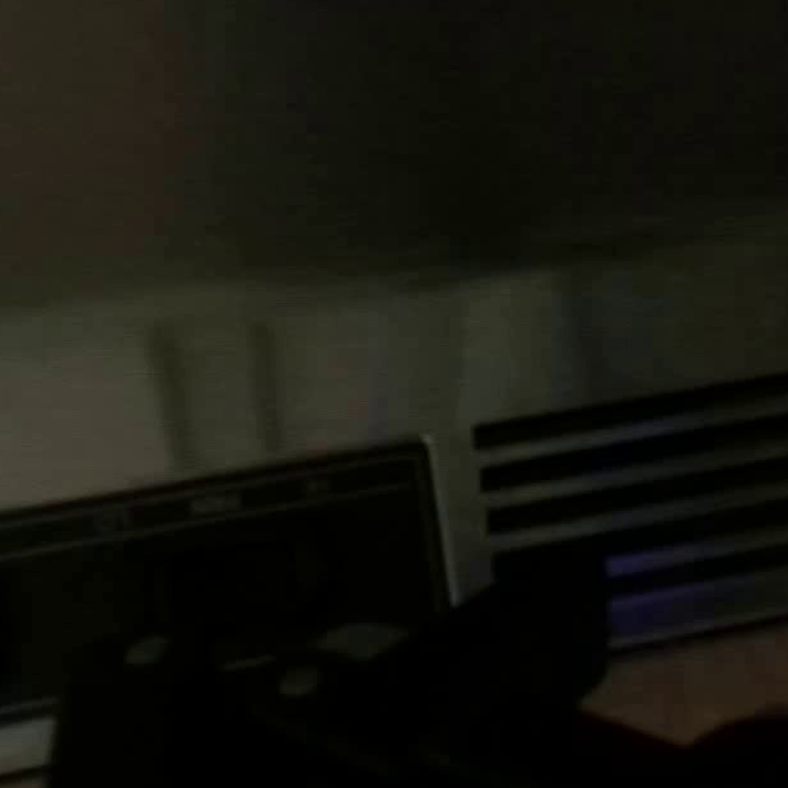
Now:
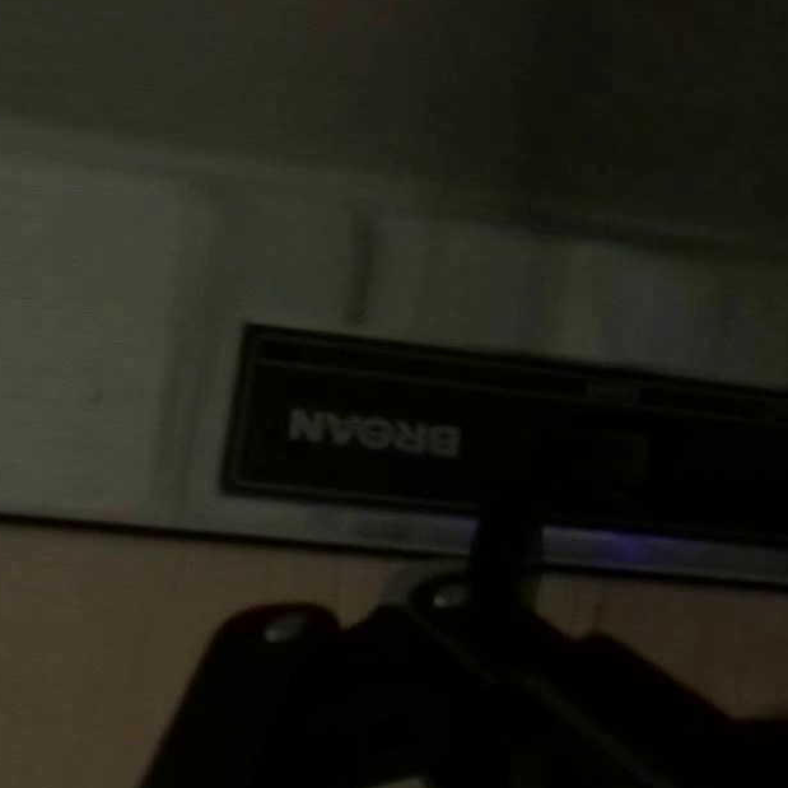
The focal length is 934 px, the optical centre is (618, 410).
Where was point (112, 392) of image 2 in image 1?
out of view
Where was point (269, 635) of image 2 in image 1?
on the gripper
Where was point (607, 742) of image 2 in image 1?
on the gripper
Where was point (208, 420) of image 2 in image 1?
out of view
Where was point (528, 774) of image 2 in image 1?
on the gripper
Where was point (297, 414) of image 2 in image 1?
out of view
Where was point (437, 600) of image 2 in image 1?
on the gripper
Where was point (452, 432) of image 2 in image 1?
out of view
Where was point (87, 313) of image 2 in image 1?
out of view
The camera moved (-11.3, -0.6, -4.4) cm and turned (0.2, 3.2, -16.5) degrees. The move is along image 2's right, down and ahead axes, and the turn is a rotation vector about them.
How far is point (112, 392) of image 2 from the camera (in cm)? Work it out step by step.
Same point in image 1: out of view, so can't triangulate
Estimated depth: about 15.9 cm
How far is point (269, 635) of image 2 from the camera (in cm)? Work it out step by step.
Same point in image 1: it moves with the camera, so can't triangulate
Estimated depth: about 10.4 cm
